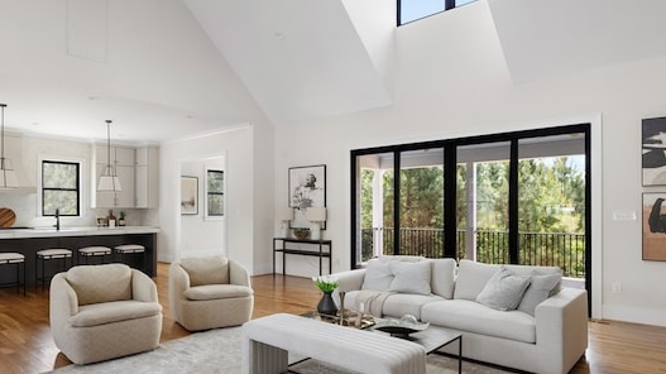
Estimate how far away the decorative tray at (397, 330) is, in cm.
331.2
